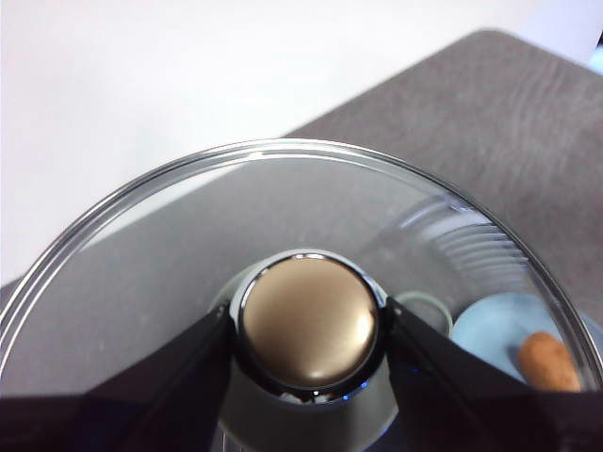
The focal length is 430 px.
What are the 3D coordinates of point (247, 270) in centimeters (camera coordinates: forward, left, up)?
(11.7, 1.7, -1.2)

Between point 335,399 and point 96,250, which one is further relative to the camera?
point 96,250

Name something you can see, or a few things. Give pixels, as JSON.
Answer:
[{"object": "glass lid", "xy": [171, 255]}]

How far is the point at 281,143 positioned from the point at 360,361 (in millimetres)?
119

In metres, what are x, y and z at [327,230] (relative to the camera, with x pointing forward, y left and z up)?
(0.689, -0.030, -0.006)

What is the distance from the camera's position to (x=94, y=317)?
64.2 cm

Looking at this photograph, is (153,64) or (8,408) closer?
(8,408)

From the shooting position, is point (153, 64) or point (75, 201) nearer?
point (153, 64)

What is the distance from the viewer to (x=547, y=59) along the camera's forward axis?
93.0cm

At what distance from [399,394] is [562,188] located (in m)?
0.718

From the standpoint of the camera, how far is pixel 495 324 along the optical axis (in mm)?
556

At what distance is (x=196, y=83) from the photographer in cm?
67.7

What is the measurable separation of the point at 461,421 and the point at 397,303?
48 mm

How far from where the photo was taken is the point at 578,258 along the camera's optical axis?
2.032ft

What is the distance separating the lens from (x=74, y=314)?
0.650 meters

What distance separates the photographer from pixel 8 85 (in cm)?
52.5

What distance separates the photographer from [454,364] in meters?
0.089
